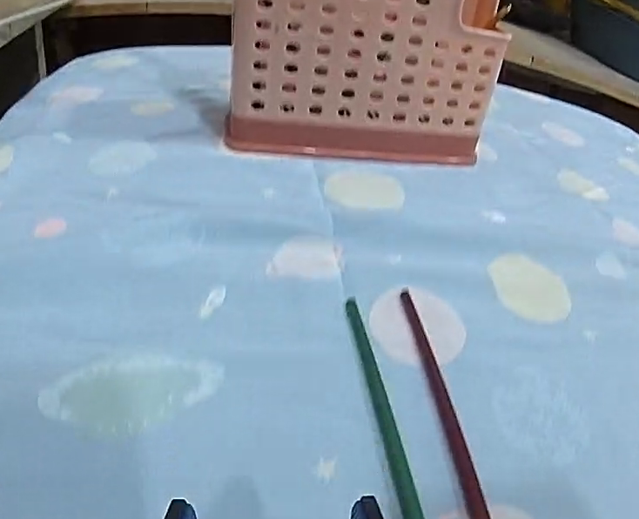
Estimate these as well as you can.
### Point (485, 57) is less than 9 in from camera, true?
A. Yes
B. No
B.

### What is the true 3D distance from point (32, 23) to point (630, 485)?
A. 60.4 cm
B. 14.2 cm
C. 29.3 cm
A.

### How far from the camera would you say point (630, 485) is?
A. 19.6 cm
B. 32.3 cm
A.

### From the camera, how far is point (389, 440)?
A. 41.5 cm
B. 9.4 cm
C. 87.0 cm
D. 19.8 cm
D.

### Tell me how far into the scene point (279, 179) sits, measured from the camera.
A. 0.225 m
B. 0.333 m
B.

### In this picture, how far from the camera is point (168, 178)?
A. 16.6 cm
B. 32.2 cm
B.

